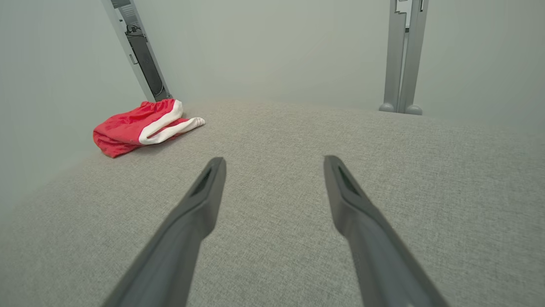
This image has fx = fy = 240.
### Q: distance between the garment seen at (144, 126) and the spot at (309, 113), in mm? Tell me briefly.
Estimated: 283 mm.

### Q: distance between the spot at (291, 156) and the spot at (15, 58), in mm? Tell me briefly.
Estimated: 805 mm.

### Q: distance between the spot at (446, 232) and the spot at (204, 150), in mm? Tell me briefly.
Estimated: 300 mm.

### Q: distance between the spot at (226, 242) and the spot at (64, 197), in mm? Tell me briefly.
Estimated: 293 mm.

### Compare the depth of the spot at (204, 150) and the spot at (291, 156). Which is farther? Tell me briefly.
That would be the spot at (204, 150).

